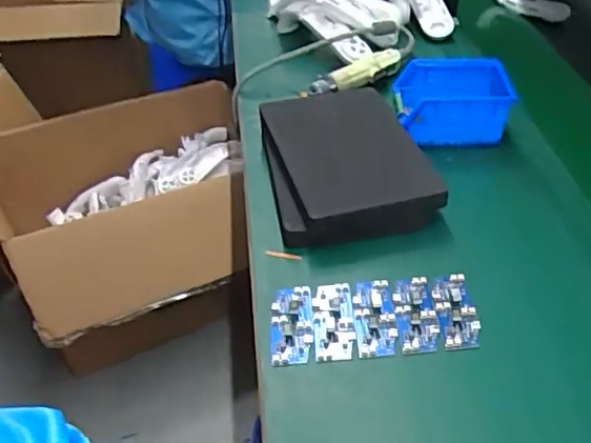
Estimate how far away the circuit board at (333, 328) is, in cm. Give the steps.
Opposite edges: (332, 284), (335, 362)
True size ≈ 7.2 cm
Apparent size = √((335 − 332)² + (362 − 284)²) = 78 px
Focal length ≈ 600 px
Distance from the camera = focal length × true size ÷ apparent size = 600 × 7.2 ÷ 78 = 55.4 cm
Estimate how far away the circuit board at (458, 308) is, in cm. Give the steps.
Opposite edges: (449, 274), (466, 350)
True size ≈ 7.3 cm
Apparent size = √((466 − 449)² + (350 − 274)²) = 78 px
Distance from the camera = focal length × true size ÷ apparent size = 600 × 7.3 ÷ 78 = 56.2 cm
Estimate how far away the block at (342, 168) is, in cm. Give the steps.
Opposite edges: (276, 213), (446, 187)
True size ≈ 20.4 cm
Apparent size = √((446 − 276)² + (213 − 187)²) = 172 px
Distance from the camera = focal length × true size ÷ apparent size = 600 × 20.4 ÷ 172 = 71.2 cm
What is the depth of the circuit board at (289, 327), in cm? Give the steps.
Opposite edges: (291, 288), (291, 366)
True size ≈ 7.2 cm
Apparent size = 366 − 288 = 78 px
Distance from the camera = focal length × true size ÷ apparent size = 600 × 7.2 ÷ 78 = 55.4 cm
